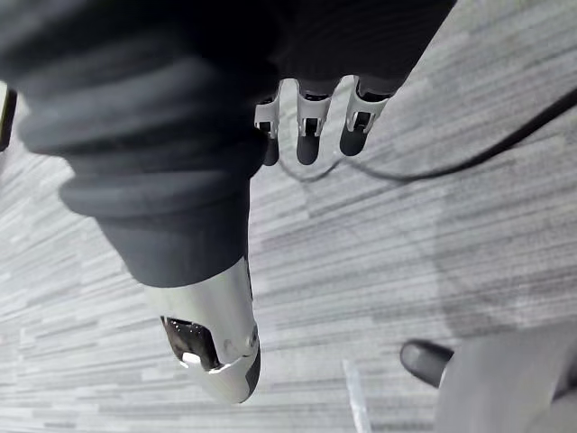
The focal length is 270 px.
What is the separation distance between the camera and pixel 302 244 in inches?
25.43

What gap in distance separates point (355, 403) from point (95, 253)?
105.8 centimetres

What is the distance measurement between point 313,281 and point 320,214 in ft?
0.517

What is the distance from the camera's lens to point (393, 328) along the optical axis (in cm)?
52.6

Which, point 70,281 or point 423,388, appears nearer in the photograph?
point 423,388

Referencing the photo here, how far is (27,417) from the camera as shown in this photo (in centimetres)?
108.0

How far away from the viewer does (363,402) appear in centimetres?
52.8

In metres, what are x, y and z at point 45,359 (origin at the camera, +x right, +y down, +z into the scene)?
(-0.964, 0.544, 1.089)

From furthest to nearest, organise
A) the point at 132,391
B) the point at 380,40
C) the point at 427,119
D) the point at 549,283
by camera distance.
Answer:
the point at 132,391
the point at 427,119
the point at 549,283
the point at 380,40

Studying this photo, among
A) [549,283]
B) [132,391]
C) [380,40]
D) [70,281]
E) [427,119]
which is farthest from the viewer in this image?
[70,281]

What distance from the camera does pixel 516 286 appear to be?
1.480 feet

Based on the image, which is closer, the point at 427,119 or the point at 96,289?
the point at 427,119

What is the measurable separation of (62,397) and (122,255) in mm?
1360

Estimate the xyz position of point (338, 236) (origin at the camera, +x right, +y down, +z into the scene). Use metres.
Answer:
(0.127, 0.024, 0.610)

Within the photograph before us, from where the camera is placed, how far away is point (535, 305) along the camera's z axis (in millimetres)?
434

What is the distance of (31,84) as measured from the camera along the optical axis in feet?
0.146

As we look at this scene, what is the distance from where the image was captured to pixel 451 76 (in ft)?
1.855

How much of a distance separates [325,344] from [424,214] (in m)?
0.338

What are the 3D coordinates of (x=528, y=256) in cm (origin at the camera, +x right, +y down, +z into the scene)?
(41.2, 5.1, 45.2)

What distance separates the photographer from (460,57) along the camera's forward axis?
564 millimetres

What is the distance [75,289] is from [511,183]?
141.7cm

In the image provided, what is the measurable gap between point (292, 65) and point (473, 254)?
1.807 feet

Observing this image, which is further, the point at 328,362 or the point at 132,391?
the point at 132,391
